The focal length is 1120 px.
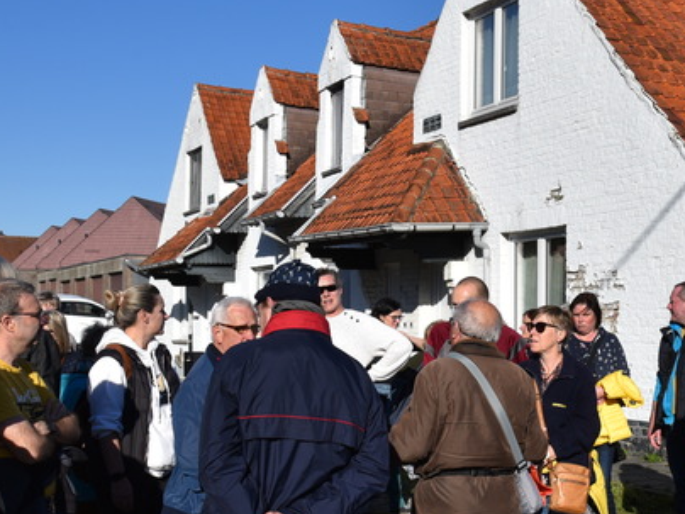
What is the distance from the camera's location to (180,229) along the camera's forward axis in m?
28.6

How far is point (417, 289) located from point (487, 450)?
1105 cm

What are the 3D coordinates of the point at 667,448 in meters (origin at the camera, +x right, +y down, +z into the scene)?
(2.23, 1.32, 7.45)

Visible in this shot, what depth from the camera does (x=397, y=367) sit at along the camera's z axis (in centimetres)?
838

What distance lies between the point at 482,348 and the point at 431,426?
0.45m

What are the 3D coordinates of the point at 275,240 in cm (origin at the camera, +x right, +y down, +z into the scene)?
(-115, -30, 2087)

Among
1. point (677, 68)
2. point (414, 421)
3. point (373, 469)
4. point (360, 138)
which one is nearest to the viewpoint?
point (373, 469)

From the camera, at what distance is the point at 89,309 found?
29.1 m

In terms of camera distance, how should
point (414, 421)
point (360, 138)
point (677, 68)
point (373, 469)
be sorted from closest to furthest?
point (373, 469)
point (414, 421)
point (677, 68)
point (360, 138)

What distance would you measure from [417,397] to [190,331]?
22.7 m

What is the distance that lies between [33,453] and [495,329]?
2.09 m

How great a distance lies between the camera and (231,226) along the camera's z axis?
22.2m

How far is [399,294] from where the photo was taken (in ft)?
53.5

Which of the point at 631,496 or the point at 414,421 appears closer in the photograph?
the point at 414,421

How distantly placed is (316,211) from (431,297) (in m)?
2.87

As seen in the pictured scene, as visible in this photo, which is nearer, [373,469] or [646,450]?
[373,469]

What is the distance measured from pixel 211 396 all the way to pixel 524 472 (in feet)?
5.42

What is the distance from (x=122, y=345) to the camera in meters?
6.70

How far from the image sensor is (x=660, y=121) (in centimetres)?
1158

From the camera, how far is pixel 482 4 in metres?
15.1

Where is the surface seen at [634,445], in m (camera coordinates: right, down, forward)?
(3.39, 2.20, 12.66)

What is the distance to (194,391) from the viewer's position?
19.7ft
